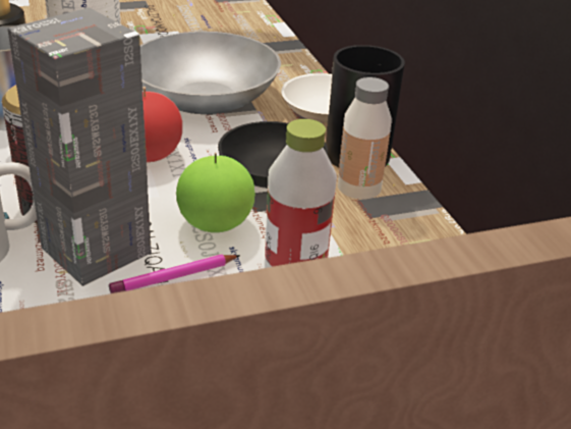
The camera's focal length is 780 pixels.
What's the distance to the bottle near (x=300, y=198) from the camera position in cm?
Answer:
Approximately 61.1 centimetres
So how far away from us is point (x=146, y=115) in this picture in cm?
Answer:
Approximately 77.1 centimetres
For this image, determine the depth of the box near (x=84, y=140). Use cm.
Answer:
Approximately 58.2 centimetres
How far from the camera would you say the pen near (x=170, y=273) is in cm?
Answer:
Approximately 65.8 centimetres
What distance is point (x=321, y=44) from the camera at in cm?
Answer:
Approximately 187.6 centimetres
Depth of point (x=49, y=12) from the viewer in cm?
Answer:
Approximately 91.4 centimetres
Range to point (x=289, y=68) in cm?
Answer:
Approximately 102.6 centimetres
